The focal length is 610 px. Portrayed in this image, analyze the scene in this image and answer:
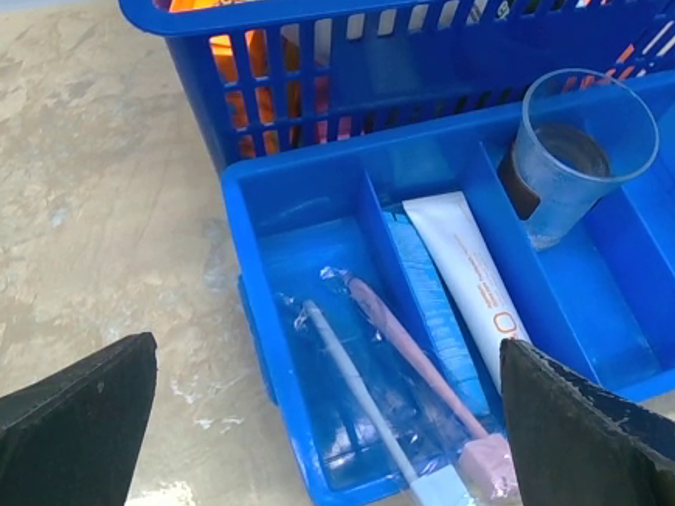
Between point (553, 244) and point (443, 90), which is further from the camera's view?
point (553, 244)

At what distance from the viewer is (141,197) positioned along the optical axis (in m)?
0.437

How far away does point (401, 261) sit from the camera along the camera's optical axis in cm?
36.5

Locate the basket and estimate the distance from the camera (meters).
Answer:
[365, 61], 0.320 meters

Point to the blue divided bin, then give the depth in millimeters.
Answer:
(365, 171), 386 millimeters

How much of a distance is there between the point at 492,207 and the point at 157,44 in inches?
12.04

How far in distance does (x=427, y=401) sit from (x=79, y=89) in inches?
14.05

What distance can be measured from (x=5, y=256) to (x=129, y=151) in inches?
4.43

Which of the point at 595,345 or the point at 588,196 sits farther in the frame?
the point at 595,345

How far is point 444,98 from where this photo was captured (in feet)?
1.229

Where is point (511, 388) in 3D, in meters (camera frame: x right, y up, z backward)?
(0.039, -0.030, -0.134)

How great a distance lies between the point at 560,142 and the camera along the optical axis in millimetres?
389

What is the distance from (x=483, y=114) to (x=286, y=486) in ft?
0.852

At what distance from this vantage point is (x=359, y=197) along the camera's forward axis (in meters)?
0.408

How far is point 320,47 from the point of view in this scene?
30.1 cm

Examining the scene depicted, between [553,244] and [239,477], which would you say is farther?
[553,244]

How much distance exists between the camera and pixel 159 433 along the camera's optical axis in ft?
1.208

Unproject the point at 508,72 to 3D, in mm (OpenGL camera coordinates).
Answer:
(105, 111, -365)

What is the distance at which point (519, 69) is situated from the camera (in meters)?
0.365
